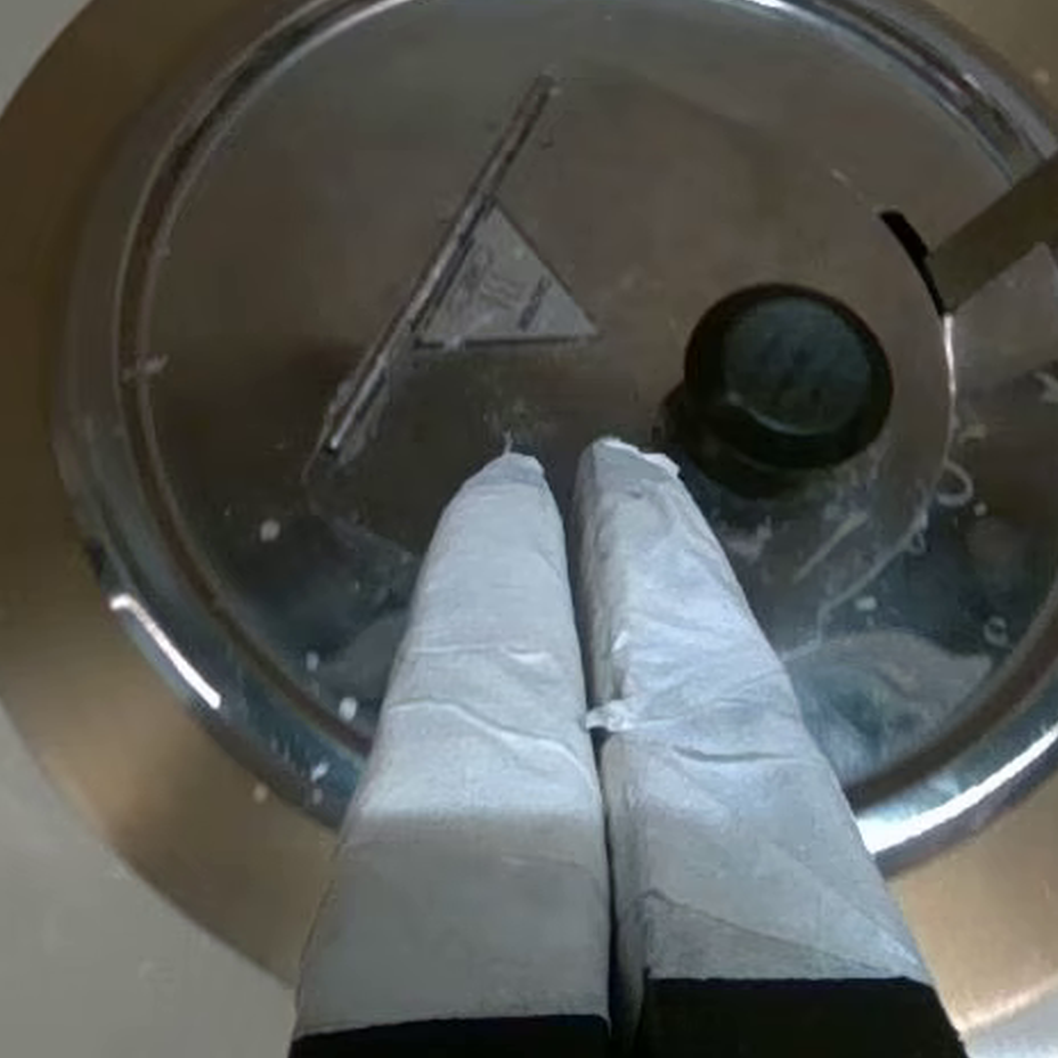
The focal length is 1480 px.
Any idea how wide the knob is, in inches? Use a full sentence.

Width-wise, the knob comes in at 1.9 inches.

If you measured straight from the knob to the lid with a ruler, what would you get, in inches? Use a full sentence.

The distance of the knob from the lid is about 4.4 inches.

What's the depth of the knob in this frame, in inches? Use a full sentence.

The knob has a depth from the camera of 12.1 inches.

